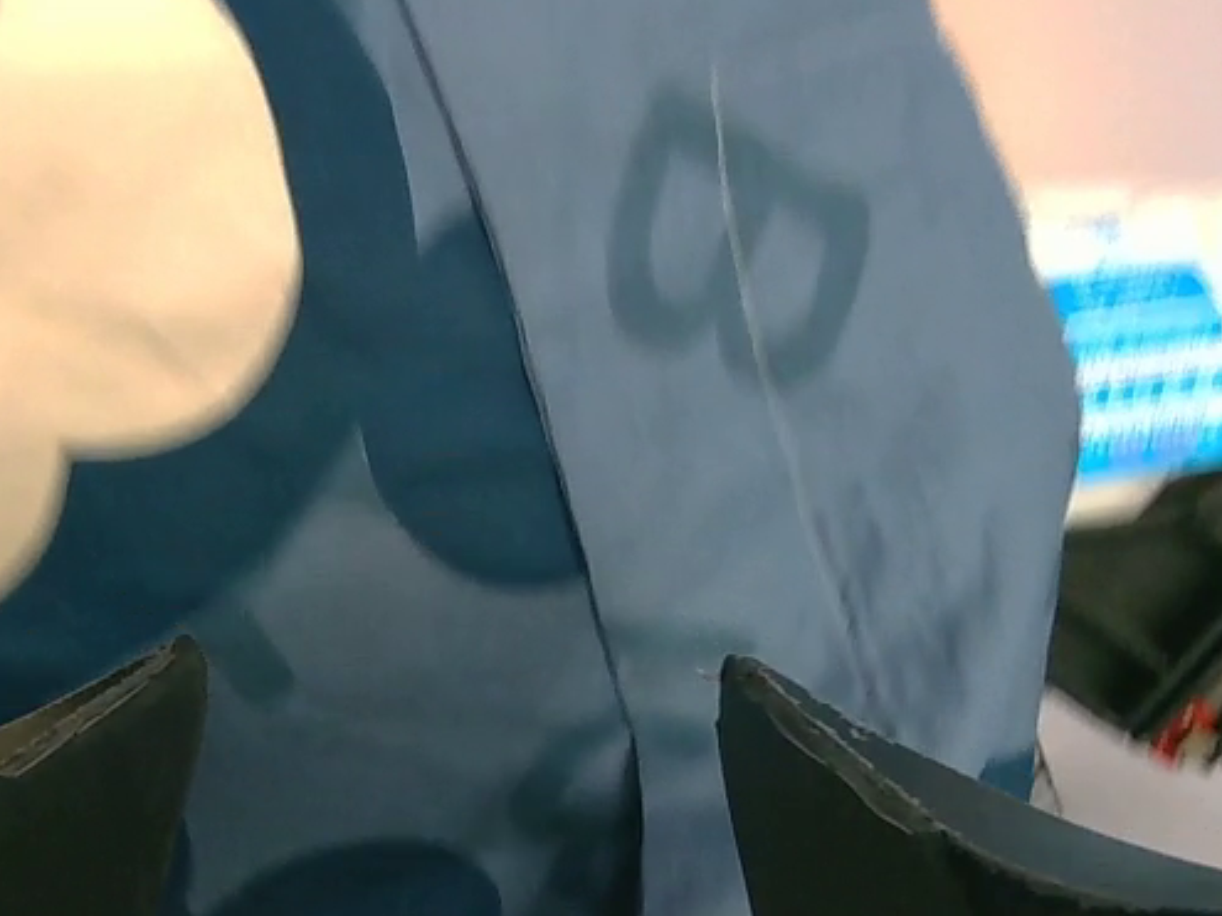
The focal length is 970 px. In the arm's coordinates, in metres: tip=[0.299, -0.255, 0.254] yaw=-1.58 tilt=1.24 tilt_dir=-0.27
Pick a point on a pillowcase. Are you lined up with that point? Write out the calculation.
Pillowcase: at (749, 329)
Where the gripper would land if lowered straight down: (350, 693)
Offset right in the picture ≈ 0.053 m
Offset up in the picture ≈ 0.070 m
Picture right, in the arm's axes = (cos(yaw), sin(yaw)) = (cos(-1.58), sin(-1.58)) = (-0.009, -1.000)
Picture up, in the arm's axes = (-sin(yaw), cos(yaw)) = (1.000, -0.009)
Move = offset right × picture right + offset up × picture up = 0.053 × (-0.009, -1.000) + 0.070 × (1.000, -0.009) = (0.070, -0.054) m
Target = tip + move = (0.299, -0.255) + (0.070, -0.054) = (0.369, -0.309) m
Distance to move = √(0.070² + (-0.054)²) = 0.088 m
Lined up (within 0.02 m)? 0.088 ≥ 0.02, so no
